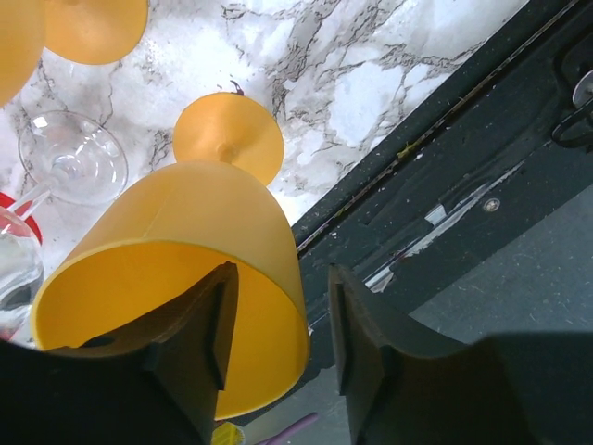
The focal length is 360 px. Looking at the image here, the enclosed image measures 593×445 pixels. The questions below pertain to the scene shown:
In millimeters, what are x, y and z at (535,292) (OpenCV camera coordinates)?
(223, 62, 341)

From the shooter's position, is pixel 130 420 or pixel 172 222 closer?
pixel 130 420

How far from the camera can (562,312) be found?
0.359 metres

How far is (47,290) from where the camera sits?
10.0cm

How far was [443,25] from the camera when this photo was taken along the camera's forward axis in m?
0.214

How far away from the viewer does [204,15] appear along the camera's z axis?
8.06 inches

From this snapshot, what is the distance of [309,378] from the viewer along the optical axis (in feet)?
1.298

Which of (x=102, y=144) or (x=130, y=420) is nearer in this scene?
(x=130, y=420)

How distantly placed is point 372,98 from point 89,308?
19.8cm

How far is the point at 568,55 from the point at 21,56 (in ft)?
0.928

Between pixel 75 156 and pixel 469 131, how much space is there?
273mm

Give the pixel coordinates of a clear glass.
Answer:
[74,158]

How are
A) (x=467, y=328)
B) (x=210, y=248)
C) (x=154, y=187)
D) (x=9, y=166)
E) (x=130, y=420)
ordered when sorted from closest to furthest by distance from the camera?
(x=130, y=420), (x=210, y=248), (x=154, y=187), (x=9, y=166), (x=467, y=328)

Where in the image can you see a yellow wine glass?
[213, 232]

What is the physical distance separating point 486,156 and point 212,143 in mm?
196

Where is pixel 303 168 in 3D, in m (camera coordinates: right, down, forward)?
(0.003, -0.042, 0.261)

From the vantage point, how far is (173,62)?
0.713ft

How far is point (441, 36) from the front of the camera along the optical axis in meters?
0.218

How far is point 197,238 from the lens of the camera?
93 mm
